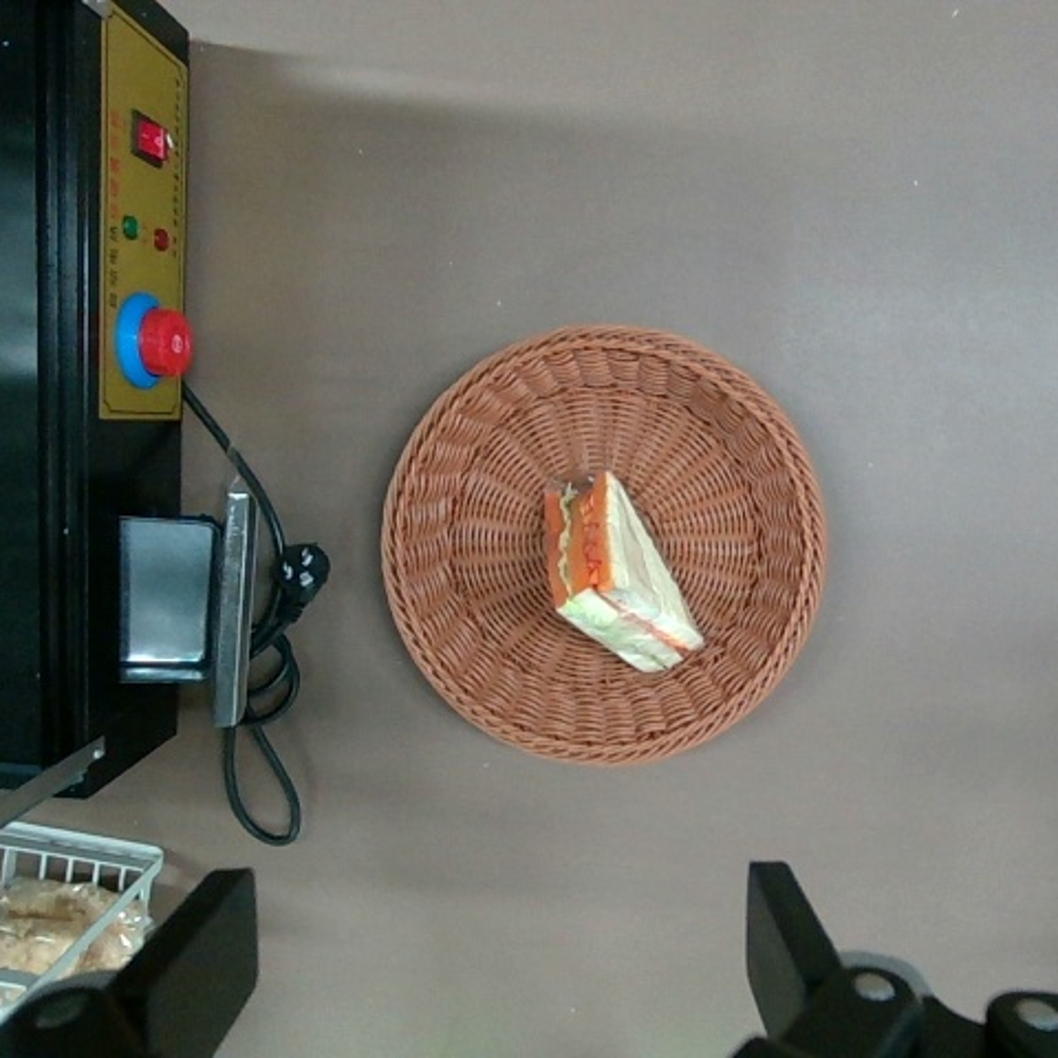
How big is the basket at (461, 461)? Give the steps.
True size: about 29.2 cm
Opposite edges: (382, 544), (825, 544)
Size in the image = 825 - 382 = 443 px
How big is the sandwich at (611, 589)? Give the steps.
True size: about 14.2 cm
Opposite edges: (559, 490), (655, 670)
Size in the image = sqrt((655 - 559)^2 + (670 - 490)^2) = 204 px
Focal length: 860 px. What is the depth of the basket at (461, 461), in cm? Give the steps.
Distance = focal length * true size / size in the image = 860 * 29.2 / 443 = 56.7 cm
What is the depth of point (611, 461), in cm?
59.4
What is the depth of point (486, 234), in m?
0.589
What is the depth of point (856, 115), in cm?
58.4
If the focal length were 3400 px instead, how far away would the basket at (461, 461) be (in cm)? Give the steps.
Distance = focal length * true size / size in the image = 3400 * 29.2 / 443 = 224.1 cm
